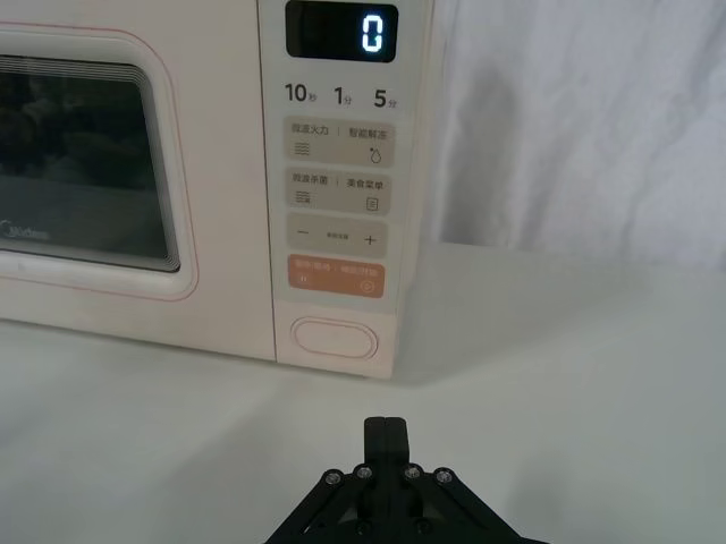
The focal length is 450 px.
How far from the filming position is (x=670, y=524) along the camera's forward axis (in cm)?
23.7

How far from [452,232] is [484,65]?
8.36 inches

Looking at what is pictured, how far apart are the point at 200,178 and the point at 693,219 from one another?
0.602 metres

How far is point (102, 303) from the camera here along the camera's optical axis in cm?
31.2

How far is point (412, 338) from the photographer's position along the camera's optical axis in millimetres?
364

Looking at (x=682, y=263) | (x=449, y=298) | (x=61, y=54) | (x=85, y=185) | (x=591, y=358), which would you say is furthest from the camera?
(x=682, y=263)

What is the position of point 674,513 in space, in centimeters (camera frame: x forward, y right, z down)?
(24.2, 17.1, 13.1)

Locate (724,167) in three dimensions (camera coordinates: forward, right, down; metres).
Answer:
(0.530, 0.434, -0.129)

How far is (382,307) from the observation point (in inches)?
10.75

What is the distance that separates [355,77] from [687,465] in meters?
0.298

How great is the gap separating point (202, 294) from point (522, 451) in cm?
22.5

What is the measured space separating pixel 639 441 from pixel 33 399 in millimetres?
390

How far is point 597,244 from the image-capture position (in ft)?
1.947

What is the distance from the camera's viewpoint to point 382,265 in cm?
25.9

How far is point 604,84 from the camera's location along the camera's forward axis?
1.660 ft

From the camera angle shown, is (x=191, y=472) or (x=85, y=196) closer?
(x=191, y=472)

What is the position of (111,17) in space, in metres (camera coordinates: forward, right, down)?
(0.217, -0.123, -0.126)

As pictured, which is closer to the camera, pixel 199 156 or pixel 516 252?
pixel 199 156

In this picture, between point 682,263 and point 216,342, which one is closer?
point 216,342

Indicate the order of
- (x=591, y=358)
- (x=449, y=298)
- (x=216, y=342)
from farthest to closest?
(x=449, y=298)
(x=591, y=358)
(x=216, y=342)

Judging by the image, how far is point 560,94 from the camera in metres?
0.516

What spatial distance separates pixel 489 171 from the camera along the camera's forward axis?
569 millimetres

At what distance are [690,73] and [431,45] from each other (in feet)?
1.479
